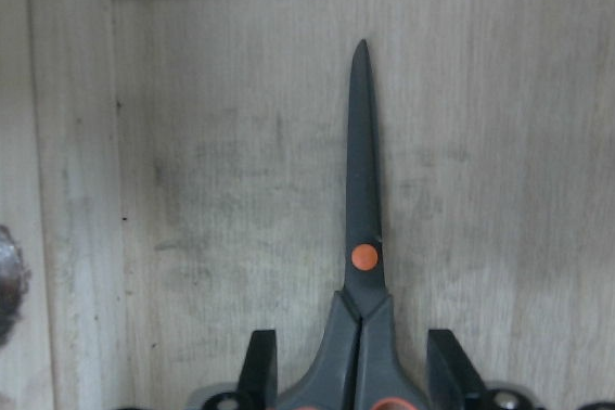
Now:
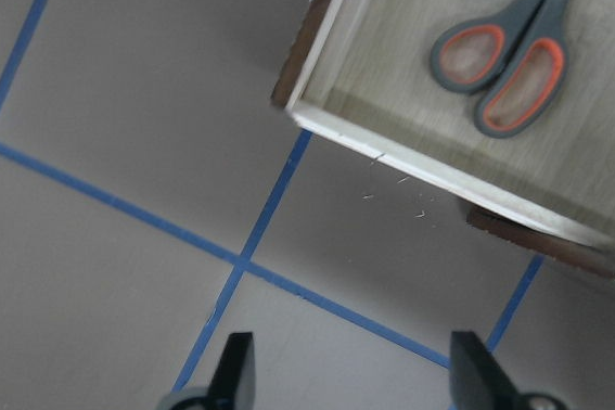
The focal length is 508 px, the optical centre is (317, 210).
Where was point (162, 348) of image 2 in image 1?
out of view
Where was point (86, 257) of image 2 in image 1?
out of view
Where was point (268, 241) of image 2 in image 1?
out of view
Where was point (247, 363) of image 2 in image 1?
on the gripper
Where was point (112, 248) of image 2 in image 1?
out of view
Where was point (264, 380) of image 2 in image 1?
out of view
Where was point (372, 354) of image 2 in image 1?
out of view
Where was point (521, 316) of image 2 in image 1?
out of view
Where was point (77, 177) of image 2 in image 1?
out of view
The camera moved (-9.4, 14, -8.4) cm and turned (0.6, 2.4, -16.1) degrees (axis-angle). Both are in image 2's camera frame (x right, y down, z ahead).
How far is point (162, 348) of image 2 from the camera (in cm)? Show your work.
Match in image 1: out of view, so can't triangulate
Depth ≈ 43.3 cm
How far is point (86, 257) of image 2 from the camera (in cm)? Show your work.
Match in image 1: out of view, so can't triangulate
Depth ≈ 41.8 cm
